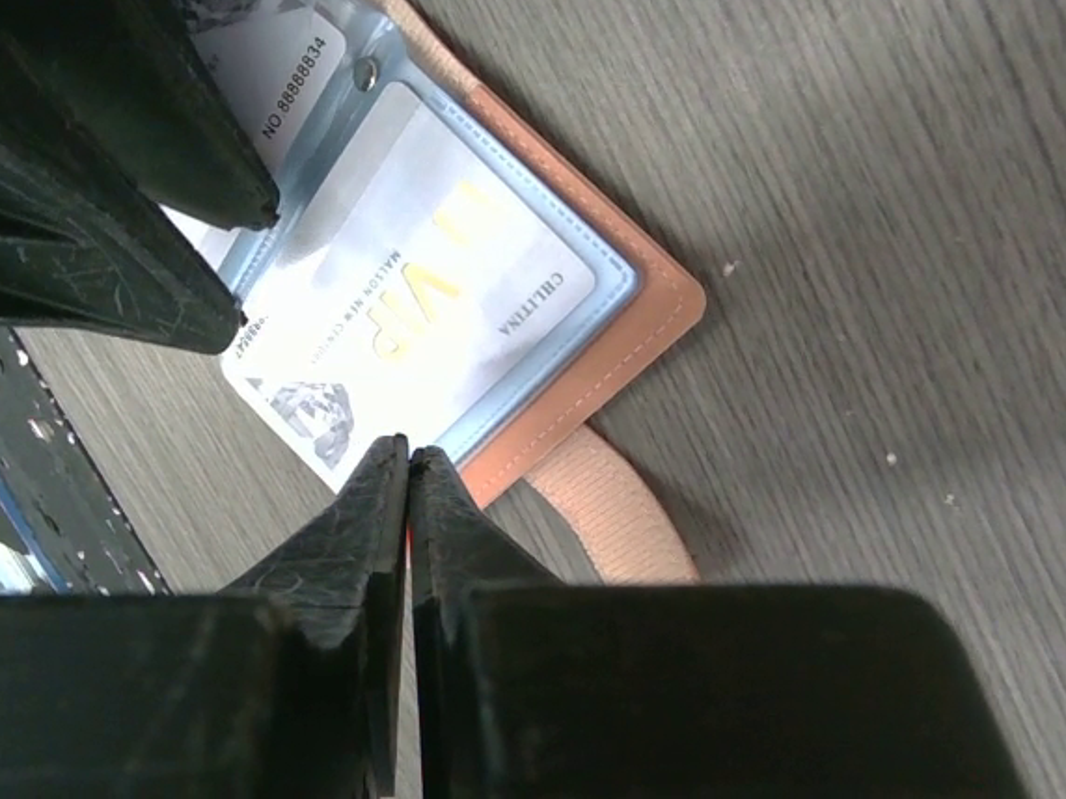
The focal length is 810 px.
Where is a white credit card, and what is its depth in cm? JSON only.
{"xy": [423, 278], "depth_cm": 16.3}
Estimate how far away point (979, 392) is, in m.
0.132
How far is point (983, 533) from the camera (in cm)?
14.1
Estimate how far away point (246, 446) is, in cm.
22.7
